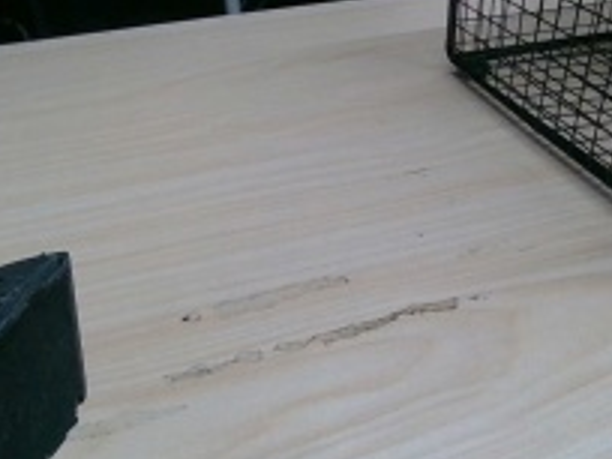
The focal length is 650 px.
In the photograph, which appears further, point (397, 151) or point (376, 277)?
point (397, 151)

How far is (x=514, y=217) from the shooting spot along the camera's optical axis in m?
0.260

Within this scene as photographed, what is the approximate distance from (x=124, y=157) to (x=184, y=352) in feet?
0.484

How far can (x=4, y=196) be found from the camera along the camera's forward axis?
0.304 meters

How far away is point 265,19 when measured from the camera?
50.2 centimetres

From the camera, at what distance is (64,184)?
1.014 feet

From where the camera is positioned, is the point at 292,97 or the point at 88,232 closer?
the point at 88,232

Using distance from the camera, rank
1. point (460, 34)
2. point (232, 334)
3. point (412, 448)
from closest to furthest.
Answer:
point (412, 448) → point (232, 334) → point (460, 34)

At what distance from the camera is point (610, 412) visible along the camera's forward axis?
177mm

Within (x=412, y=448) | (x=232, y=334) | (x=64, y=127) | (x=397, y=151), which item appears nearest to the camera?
(x=412, y=448)

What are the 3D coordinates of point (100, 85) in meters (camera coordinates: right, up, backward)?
(-0.127, 0.089, -0.411)

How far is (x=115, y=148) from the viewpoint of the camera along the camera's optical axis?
0.337m

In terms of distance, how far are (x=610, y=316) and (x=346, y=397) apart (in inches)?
3.63

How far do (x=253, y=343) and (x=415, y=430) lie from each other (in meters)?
0.061

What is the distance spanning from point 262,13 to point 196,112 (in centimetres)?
18.1

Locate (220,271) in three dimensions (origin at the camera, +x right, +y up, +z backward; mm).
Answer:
(-31, -16, -245)

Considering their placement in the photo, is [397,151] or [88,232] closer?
[88,232]

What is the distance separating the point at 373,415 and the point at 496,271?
7.9 cm

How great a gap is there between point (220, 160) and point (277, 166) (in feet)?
0.098

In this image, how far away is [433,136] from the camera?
1.059 ft

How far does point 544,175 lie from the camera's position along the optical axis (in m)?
0.285

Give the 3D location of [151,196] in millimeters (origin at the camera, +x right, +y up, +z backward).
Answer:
(-68, 15, -295)

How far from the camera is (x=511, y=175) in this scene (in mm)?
287
